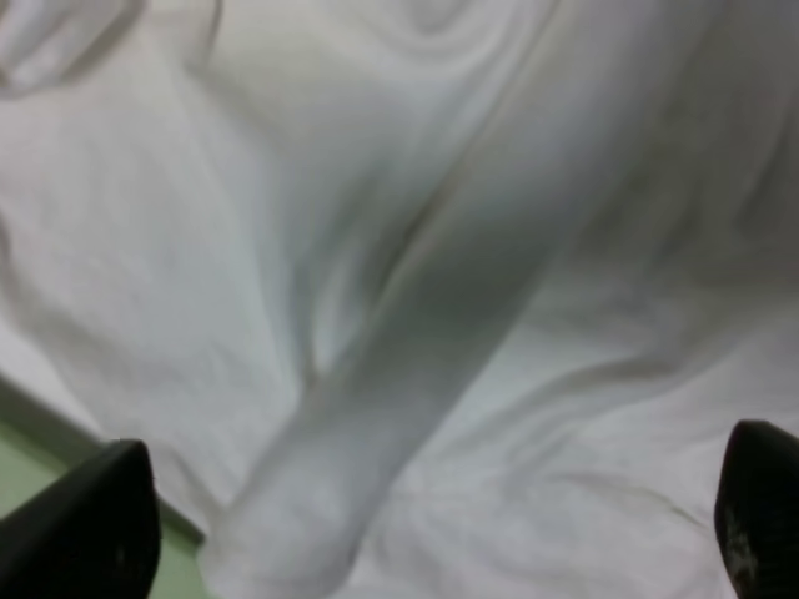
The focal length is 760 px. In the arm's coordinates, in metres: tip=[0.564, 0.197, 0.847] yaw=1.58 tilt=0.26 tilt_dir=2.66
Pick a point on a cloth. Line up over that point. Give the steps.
Cloth: pixel (422, 277)
Spot straight below the gripper: (374, 349)
Gap right in the picture ≈ 0.014 m
Gap up in the picture ≈ 0.020 m
Picture right, in the arm's axes = (cos(yaw), sin(yaw)) = (cos(1.58), sin(1.58)) = (-0.009, 1.000)
Picture up, in the arm's axes = (-sin(yaw), cos(yaw)) = (-1.000, -0.009)
Move = gap right × picture right + gap up × picture up = 0.014 × (-0.009, 1.000) + 0.020 × (-1.000, -0.009) = (-0.020, 0.014) m
Target = tip + move = (0.564, 0.197) + (-0.020, 0.014) = (0.544, 0.211) m
Length of the move = √((-0.020)² + 0.014²) = 0.024 m
Lined up before the move (within 0.02 m)? 0.024 ≥ 0.02, so no
